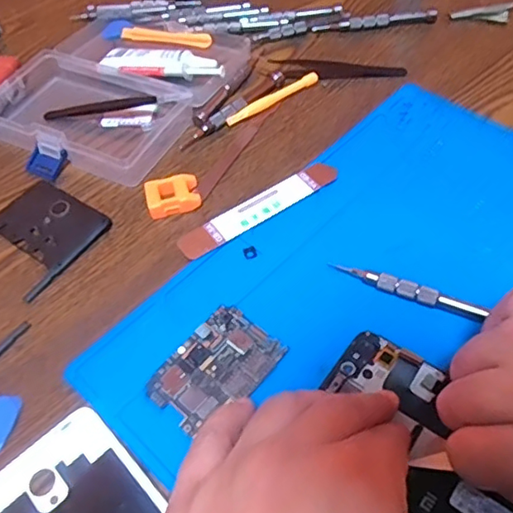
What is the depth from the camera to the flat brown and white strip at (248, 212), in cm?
35.6
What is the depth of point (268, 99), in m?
0.417
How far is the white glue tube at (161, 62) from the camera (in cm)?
44.2
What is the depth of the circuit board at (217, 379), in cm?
28.9
